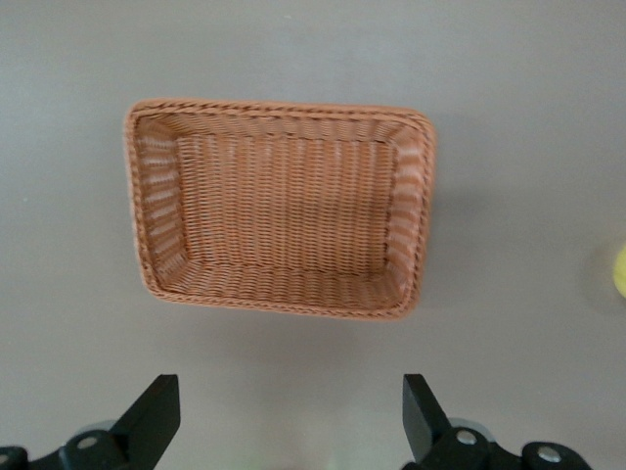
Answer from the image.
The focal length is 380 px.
Query: How far away does the spot at pixel (523, 61) sit from the point where this was shot?
[A] 22.6 cm
[B] 41.9 cm
[C] 77.8 cm
Result: [B]
Query: Judge whether the spot at pixel (253, 45) lies more than 80 cm away from the camera.
[A] Yes
[B] No
Result: [B]
Query: Which has the larger depth value, the spot at pixel (395, 351) or the spot at pixel (327, 58)?
[A] the spot at pixel (395, 351)
[B] the spot at pixel (327, 58)
Result: [A]
Query: Identify whichever of the spot at pixel (159, 409) and the spot at pixel (73, 251) lies farther from the camera.
[A] the spot at pixel (73, 251)
[B] the spot at pixel (159, 409)
Result: [A]
Query: Can you tell if the spot at pixel (381, 234) is more than 20 cm away from the camera?
[A] Yes
[B] No
Result: [A]
Query: Measure how far the spot at pixel (73, 251) and the spot at pixel (395, 351) are from each other.
[A] 48.4 cm
[B] 32.0 cm
Result: [A]
Query: Give the 3D distance separating the spot at pixel (523, 61) and the spot at pixel (327, 58).
[A] 22.0 cm
[B] 13.8 cm
Result: [A]
